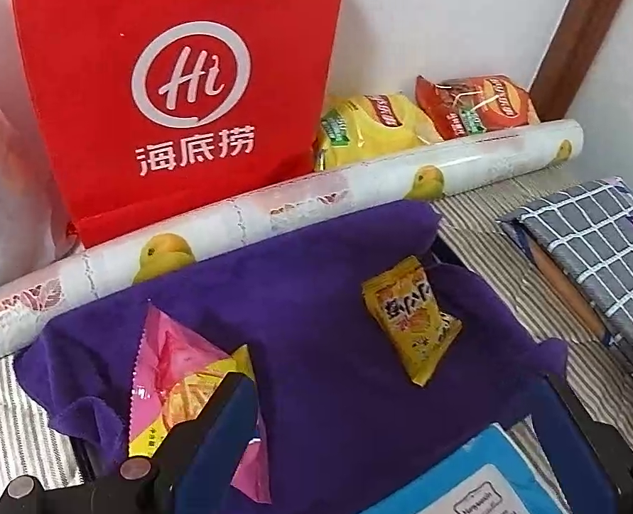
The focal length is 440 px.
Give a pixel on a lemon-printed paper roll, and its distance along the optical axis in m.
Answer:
[232,226], 0.329 m

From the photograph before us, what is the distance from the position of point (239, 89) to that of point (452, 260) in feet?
0.73

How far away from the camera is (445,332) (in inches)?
13.03

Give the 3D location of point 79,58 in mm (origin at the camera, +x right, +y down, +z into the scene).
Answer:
(-154, -122, 225)

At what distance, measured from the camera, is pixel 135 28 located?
0.751ft

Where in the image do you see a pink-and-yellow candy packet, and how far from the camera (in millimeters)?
(175,381), 233 millimeters

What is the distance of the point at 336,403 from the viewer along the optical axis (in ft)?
0.97

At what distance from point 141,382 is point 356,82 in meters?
0.41

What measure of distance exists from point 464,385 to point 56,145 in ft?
1.15

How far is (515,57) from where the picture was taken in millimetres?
572

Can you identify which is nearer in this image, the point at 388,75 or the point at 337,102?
the point at 337,102

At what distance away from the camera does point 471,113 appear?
0.51 metres

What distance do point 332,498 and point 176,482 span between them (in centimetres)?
21.4

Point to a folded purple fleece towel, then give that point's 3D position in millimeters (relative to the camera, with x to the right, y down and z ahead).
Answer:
(330, 339), at (10, 63, 330)

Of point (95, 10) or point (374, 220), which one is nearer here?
point (95, 10)

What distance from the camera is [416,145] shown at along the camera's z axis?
0.46 meters

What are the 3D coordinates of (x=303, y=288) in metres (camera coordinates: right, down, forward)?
(-0.011, 0.026, 0.355)

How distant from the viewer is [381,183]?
38.2 cm

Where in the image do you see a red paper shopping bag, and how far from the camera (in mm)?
(182, 70), 268 mm

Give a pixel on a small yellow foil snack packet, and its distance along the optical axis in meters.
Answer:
[411, 321], 0.304 meters

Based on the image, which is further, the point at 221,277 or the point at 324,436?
the point at 221,277

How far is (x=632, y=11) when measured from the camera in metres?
0.45
